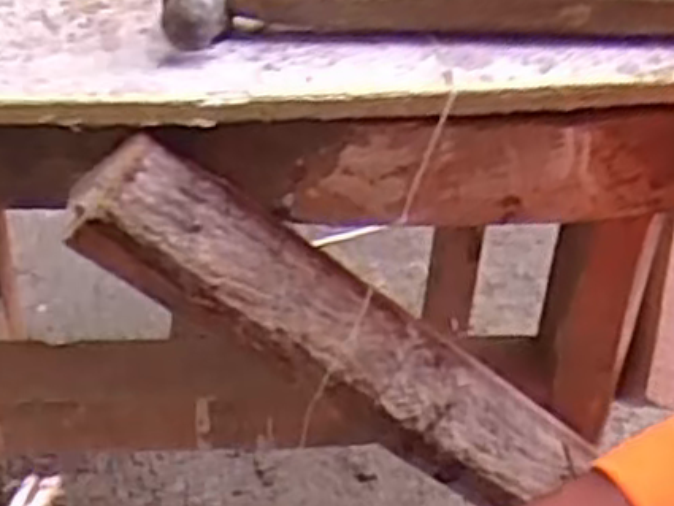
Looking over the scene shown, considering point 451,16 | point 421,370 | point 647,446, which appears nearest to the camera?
point 647,446

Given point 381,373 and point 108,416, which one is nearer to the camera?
point 381,373

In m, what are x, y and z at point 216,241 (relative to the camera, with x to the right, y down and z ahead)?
(-0.053, -0.005, 0.481)

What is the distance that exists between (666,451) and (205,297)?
20.3cm

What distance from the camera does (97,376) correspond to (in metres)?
0.61

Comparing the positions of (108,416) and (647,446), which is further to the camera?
(108,416)

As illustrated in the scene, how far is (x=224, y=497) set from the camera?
3.263 feet

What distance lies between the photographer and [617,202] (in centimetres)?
50.0

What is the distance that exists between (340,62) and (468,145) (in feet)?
0.22

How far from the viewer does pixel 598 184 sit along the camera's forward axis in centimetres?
49.1

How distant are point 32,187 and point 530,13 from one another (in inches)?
9.15

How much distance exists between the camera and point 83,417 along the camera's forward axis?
1.933ft

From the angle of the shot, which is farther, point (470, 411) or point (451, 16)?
point (470, 411)

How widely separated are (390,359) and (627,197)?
133 mm

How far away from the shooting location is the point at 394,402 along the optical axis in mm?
539

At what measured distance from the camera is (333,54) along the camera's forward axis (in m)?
0.48

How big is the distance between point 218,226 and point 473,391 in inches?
6.53

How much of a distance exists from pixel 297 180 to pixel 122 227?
0.08 m

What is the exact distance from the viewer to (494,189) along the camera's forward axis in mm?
487

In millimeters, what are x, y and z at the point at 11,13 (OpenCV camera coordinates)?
(-153, -112, 519)

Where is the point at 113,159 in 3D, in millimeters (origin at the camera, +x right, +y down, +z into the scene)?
(-93, -39, 460)

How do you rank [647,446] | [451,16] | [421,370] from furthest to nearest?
[421,370] → [451,16] → [647,446]

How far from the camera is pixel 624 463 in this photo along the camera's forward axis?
43.3 cm
